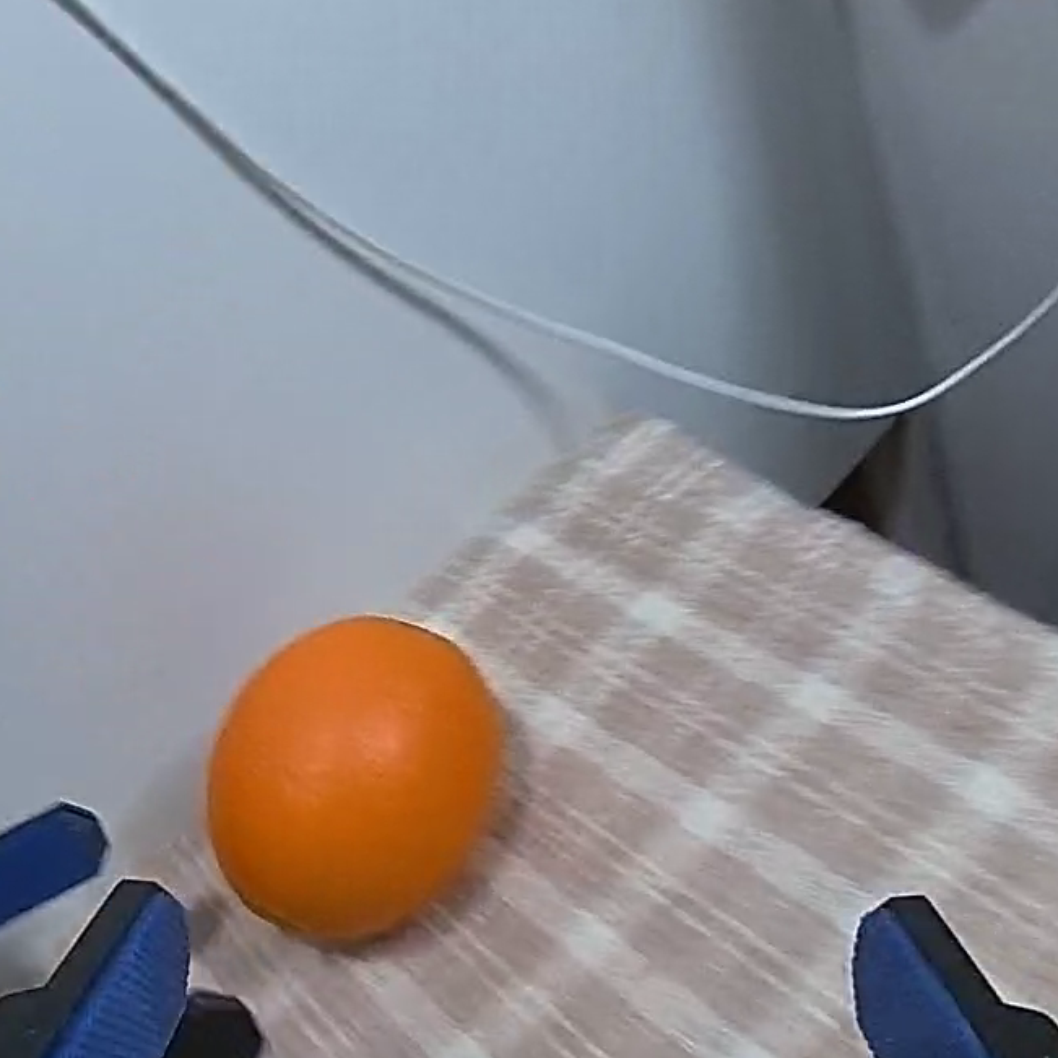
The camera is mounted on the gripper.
For a 20 cm opening, is the orange located at (x=353, y=787) narrow enough? Answer yes or no.
Yes
